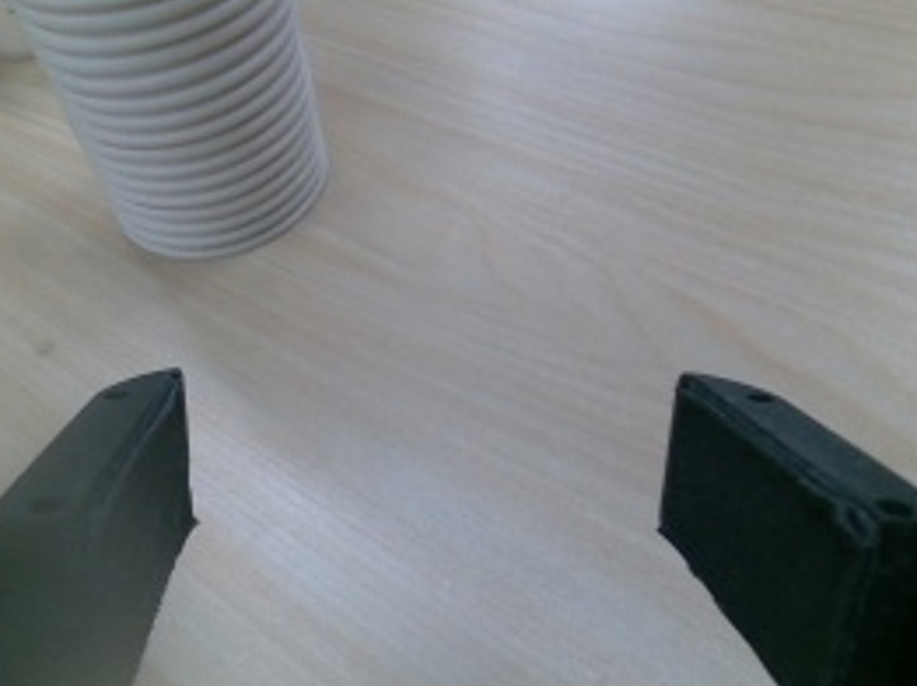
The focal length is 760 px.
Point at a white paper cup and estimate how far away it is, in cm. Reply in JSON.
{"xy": [162, 33], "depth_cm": 17.7}
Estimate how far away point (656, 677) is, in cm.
14.7
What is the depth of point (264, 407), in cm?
19.9
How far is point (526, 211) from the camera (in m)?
0.227
